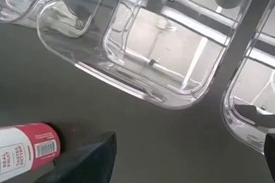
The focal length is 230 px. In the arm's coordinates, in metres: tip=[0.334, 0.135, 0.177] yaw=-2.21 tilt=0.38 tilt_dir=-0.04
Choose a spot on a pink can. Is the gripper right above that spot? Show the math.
Pink can: at (0, 157)
Going straight down, the gripper lands at: (210, 106)
Offset right in the picture ≈ -0.195 m
Offset up in the picture ≈ -0.044 m
Picture right, in the arm's axes = (cos(yaw), sin(yaw)) = (cos(-2.21), sin(-2.21)) = (-0.597, -0.803)
Picture up, in the arm's axes = (-sin(yaw), cos(yaw)) = (0.803, -0.597)
Move = offset right · picture right + offset up · picture up = -0.195 · (-0.597, -0.803) + (-0.044) · (0.803, -0.597) = (0.081, 0.183) m
Goal = tip + move = (0.334, 0.135) + (0.081, 0.183) = (0.415, 0.318) m
Distance to move = √(0.081² + 0.183²) = 0.200 m
Lined up (within 0.02 m)? 0.200 ≥ 0.02, so no
